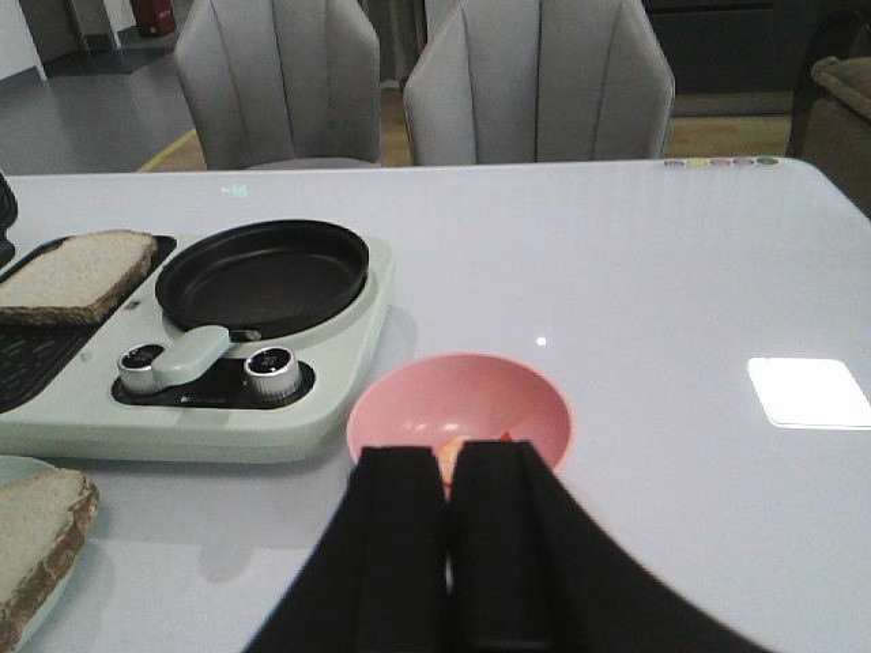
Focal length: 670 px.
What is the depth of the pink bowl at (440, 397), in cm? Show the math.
Real size ~ 12.8 cm
Edge pixels: (355, 404), (570, 413)
Size in the image = sqrt((570 - 355)**2 + (413 - 404)**2) = 215 px
Distance = focal length * real size / size in the image = 670 * 12.8 / 215 = 39.9 cm
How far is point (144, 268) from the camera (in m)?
0.564
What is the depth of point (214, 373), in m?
0.443
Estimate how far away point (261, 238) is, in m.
0.586
